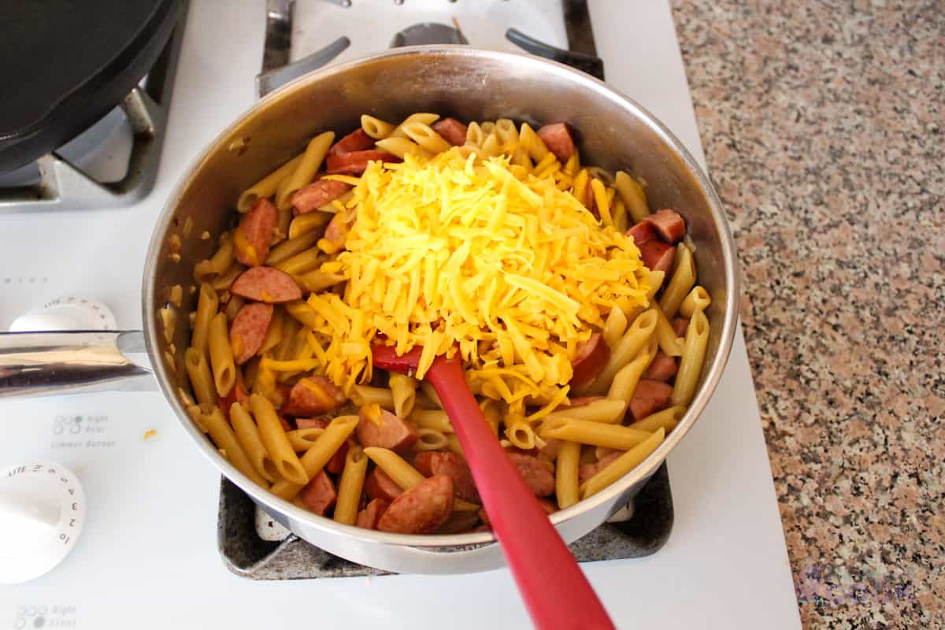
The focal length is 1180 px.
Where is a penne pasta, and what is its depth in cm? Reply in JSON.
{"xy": [592, 434], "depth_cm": 57.4}
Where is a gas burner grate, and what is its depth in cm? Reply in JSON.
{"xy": [330, 565], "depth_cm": 57.3}
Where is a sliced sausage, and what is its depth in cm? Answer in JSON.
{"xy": [420, 507], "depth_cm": 54.4}
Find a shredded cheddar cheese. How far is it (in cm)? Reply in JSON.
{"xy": [472, 276], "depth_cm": 60.2}
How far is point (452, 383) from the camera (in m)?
0.580
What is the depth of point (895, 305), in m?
0.666
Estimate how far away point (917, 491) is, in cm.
61.0
